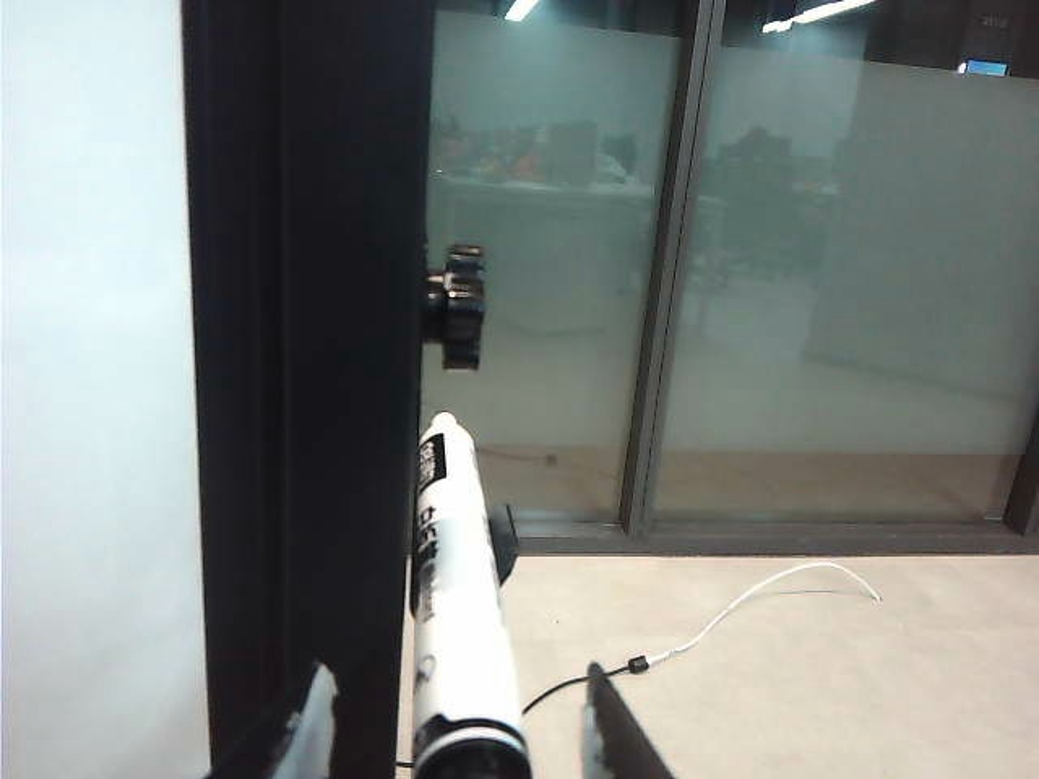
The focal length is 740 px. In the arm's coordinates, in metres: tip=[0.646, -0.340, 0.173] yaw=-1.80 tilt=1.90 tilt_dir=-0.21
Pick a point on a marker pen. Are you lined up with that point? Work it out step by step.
Marker pen: pixel (458, 609)
Where the gripper would land, going straight down: (458, 699)
Offset right in the image ~ -0.003 m
Offset up in the image ~ 0.021 m
Image right, in the arm's axes = (cos(yaw), sin(yaw)) = (cos(-1.80), sin(-1.80)) = (-0.227, -0.974)
Image up, in the arm's axes = (-sin(yaw), cos(yaw)) = (0.974, -0.227)
Move = offset right * image right + offset up * image up = -0.003 * (-0.227, -0.974) + 0.021 * (0.974, -0.227) = (0.021, -0.002) m
Goal = tip + move = (0.646, -0.340) + (0.021, -0.002) = (0.667, -0.342) m
Length of the move = sqrt(0.021**2 + (-0.002)**2) = 0.021 m
Lined up (within 0.02 m)? 0.021 >= 0.02, so no
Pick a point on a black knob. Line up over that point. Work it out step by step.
Black knob: pixel (458, 304)
Where the gripper would land, going straight down: (458, 699)
Offset right in the image ~ -0.007 m
Offset up in the image ~ 0.037 m
Image right, in the arm's axes = (cos(yaw), sin(yaw)) = (cos(-1.80), sin(-1.80)) = (-0.227, -0.974)
Image up, in the arm's axes = (-sin(yaw), cos(yaw)) = (0.974, -0.227)
Move = offset right * image right + offset up * image up = -0.007 * (-0.227, -0.974) + 0.037 * (0.974, -0.227) = (0.038, -0.002) m
Goal = tip + move = (0.646, -0.340) + (0.038, -0.002) = (0.684, -0.342) m
Length of the move = sqrt(0.038**2 + (-0.002)**2) = 0.038 m
Lined up already (within 0.02 m)? 0.038 >= 0.02, so no
